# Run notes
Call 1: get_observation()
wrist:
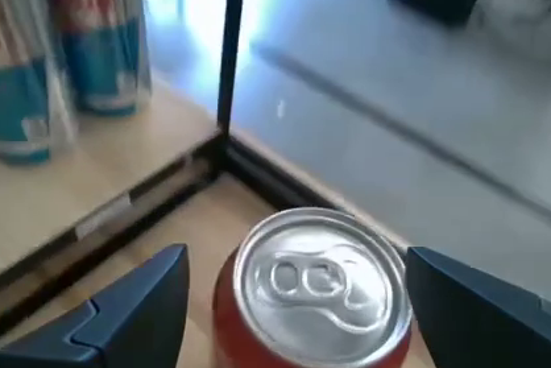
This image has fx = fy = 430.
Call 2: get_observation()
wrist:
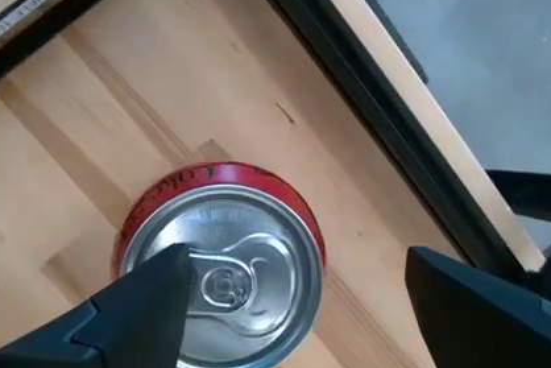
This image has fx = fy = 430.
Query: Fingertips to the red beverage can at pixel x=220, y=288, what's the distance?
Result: Roughly 1.0 in.
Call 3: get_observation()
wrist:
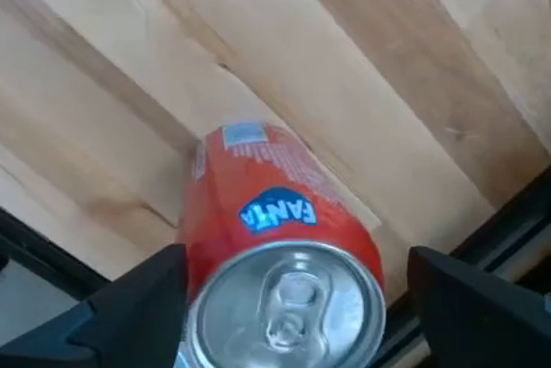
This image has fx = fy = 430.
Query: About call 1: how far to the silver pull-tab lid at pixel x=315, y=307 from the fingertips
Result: approx 0.9 in
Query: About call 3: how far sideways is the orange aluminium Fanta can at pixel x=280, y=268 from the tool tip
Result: Roughly 0.3 in left.
